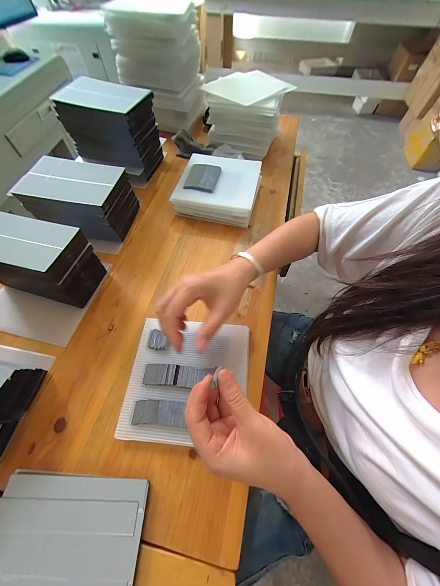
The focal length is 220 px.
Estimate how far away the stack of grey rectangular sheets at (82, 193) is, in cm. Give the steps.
Endpoints: (11, 189), (139, 209)
Real size ≈ 24.7 cm
Size in pixels = √((139 - 11)² + (209 - 189)²) = 130 px
Depth = focal length × real size / size in pixels = 220 × 24.7 / 130 = 41.8 cm
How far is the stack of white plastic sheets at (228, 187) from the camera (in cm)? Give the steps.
Endpoints: (179, 179), (257, 195)
Real size ≈ 17.2 cm
Size in pixels = √((257 - 179)² + (195 - 179)²) = 80 px
Depth = focal length × real size / size in pixels = 220 × 17.2 / 80 = 47.3 cm
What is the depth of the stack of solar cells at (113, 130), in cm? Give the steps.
Endpoints: (58, 117), (155, 117)
Real size ≈ 21.8 cm
Size in pixels = 155 - 58 = 97 px
Depth = focal length × real size / size in pixels = 220 × 21.8 / 97 = 49.4 cm
